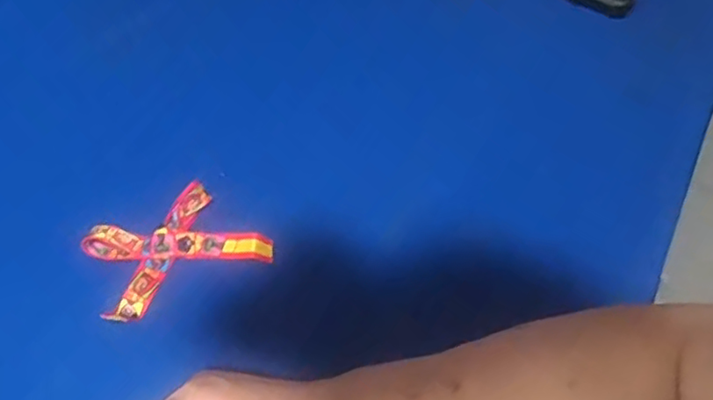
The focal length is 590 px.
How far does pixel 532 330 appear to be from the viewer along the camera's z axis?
0.358 m

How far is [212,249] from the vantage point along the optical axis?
43.8 centimetres

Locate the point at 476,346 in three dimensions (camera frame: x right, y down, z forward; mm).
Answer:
(72, 88, 353)

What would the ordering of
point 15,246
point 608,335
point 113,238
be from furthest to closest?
point 15,246
point 113,238
point 608,335

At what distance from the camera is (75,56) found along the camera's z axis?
2.541 feet

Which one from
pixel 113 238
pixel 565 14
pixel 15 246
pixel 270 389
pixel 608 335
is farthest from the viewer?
pixel 15 246

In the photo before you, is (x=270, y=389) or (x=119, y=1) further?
(x=119, y=1)

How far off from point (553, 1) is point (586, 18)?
43 mm

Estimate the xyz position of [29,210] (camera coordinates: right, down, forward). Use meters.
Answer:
(-0.432, 0.014, 0.776)

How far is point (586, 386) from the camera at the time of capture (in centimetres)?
33.1

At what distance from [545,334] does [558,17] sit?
0.466 m

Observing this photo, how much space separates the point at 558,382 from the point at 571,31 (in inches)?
19.55

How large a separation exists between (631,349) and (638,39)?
0.461m

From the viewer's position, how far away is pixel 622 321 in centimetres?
36.0

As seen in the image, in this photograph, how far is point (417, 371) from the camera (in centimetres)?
34.2

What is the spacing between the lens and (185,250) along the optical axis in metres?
0.437

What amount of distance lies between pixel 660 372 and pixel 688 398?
0.077ft

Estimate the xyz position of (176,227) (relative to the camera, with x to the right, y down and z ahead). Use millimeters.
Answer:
(-134, 21, 438)

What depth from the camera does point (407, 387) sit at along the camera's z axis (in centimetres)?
32.8

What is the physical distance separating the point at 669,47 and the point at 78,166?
2.512 feet

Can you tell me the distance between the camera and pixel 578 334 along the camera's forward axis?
34.9cm

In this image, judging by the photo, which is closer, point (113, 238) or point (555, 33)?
point (113, 238)
